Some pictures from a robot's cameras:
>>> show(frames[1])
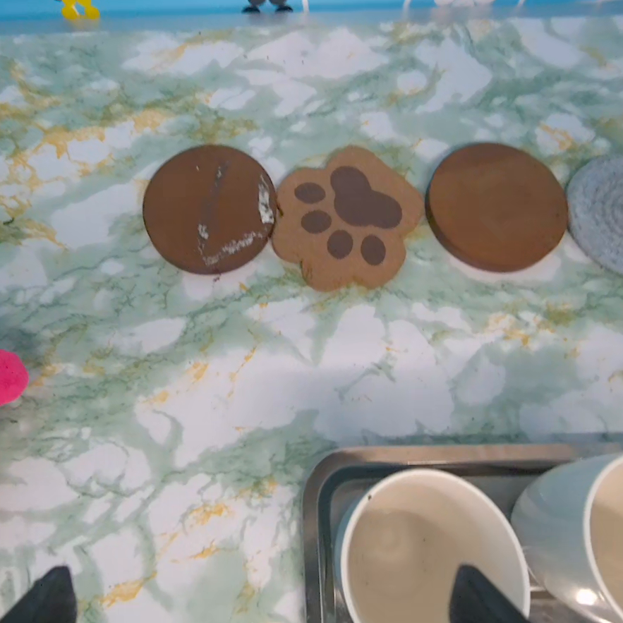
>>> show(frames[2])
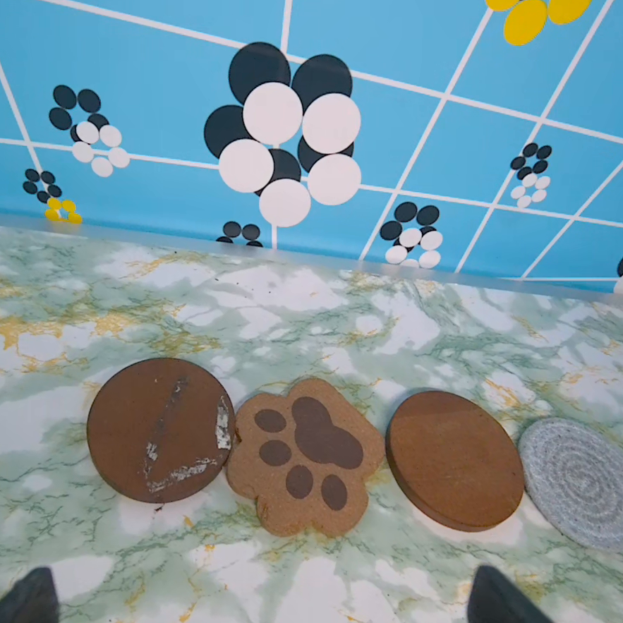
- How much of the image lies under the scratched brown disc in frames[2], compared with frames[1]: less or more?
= less
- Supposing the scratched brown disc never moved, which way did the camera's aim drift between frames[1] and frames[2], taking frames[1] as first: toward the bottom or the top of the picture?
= the top
